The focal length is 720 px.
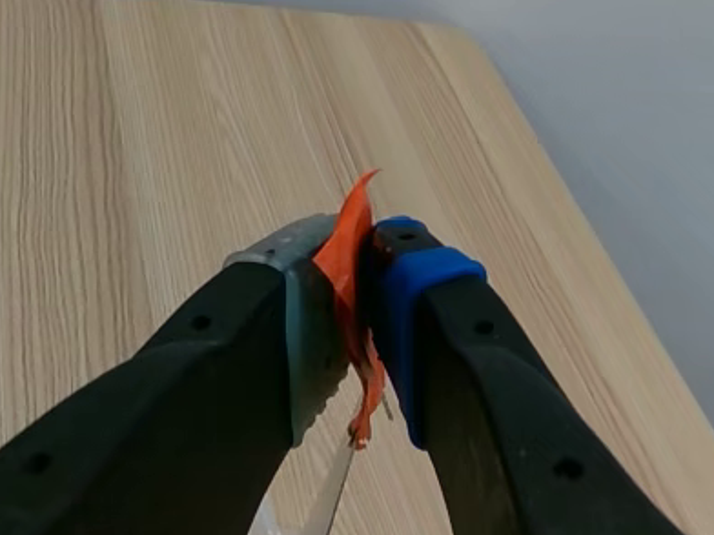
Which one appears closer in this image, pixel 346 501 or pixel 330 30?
pixel 346 501

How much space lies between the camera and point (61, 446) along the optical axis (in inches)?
2.71

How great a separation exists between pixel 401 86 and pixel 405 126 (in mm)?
59

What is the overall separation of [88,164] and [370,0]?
41.5 centimetres

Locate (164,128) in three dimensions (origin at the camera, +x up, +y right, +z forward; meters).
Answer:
(0.110, -0.150, 0.572)

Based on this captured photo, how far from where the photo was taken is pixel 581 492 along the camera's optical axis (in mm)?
62

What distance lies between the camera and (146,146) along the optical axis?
55.7cm

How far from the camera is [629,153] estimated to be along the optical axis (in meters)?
0.836

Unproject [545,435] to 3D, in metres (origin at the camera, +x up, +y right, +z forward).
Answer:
(-0.017, 0.019, 0.069)

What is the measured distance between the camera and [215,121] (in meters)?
0.594

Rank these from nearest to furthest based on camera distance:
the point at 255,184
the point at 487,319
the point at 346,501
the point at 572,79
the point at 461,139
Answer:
1. the point at 487,319
2. the point at 346,501
3. the point at 255,184
4. the point at 461,139
5. the point at 572,79

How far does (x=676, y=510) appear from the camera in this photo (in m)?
0.488

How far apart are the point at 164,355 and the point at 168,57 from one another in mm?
589

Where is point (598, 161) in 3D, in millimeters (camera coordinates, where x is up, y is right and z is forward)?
(132, 300, 857)

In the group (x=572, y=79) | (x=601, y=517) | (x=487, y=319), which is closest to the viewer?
(x=601, y=517)

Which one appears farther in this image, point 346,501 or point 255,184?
point 255,184

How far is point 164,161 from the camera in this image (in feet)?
1.813

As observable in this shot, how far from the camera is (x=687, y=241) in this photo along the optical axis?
89.6 cm

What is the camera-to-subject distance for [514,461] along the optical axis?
0.219 ft

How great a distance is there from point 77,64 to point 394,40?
314mm

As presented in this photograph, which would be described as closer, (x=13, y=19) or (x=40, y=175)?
(x=40, y=175)

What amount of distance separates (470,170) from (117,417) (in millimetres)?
601

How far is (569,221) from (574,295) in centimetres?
8.9
